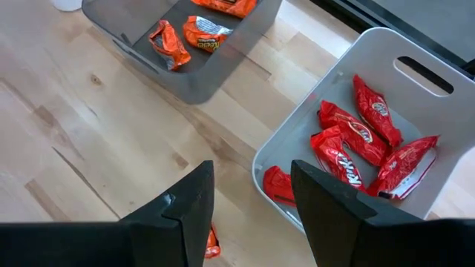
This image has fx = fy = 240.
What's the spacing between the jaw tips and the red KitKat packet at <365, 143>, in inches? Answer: 7.3 in
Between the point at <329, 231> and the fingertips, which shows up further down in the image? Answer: the point at <329, 231>
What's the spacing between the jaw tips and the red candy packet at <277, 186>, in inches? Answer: 5.2 in
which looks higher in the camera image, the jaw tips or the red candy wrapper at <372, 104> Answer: the red candy wrapper at <372, 104>
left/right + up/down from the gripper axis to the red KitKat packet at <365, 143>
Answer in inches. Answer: right by 4.8 in, then down by 1.7 in
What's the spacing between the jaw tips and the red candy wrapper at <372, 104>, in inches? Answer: 8.2 in
